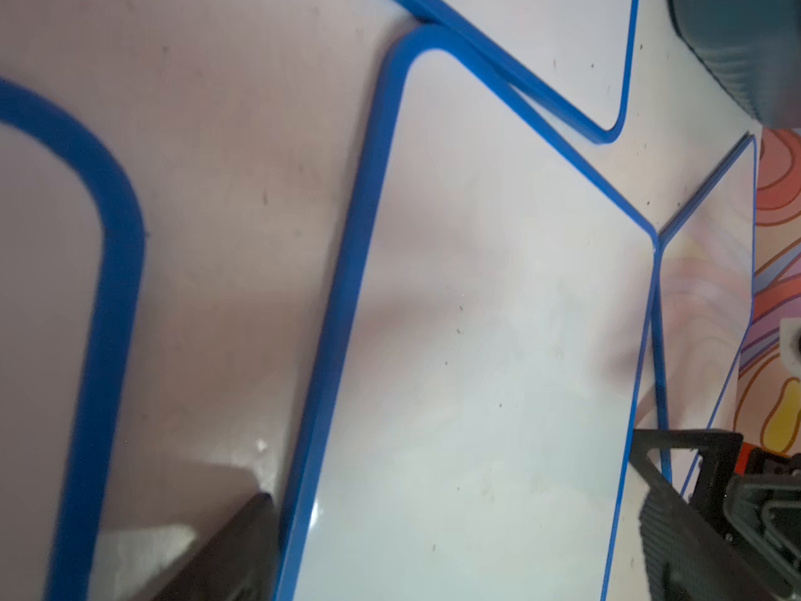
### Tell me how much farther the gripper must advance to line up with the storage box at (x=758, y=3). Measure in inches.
7.6

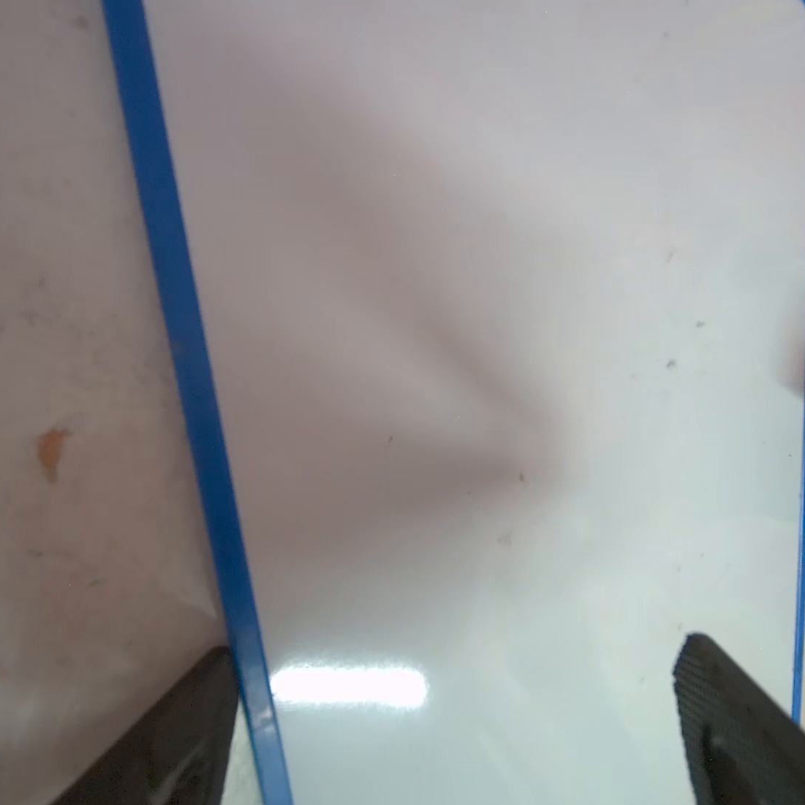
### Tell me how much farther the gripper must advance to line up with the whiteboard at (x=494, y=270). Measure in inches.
2.1

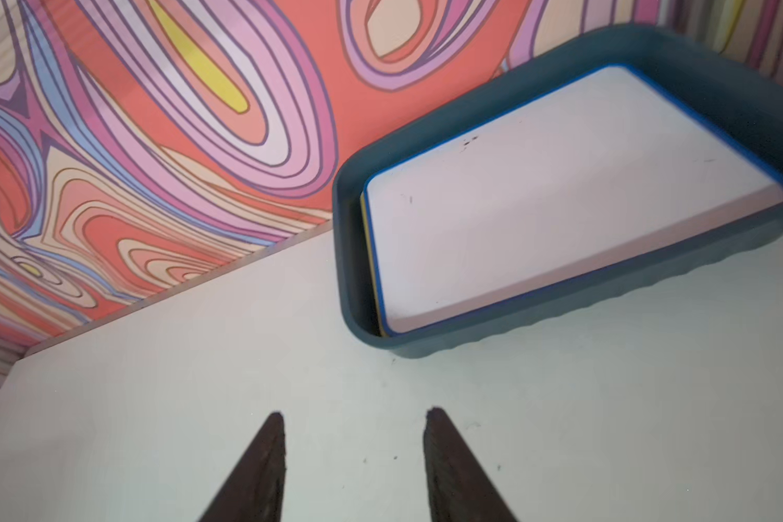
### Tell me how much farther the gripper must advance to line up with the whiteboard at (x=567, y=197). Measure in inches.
9.5

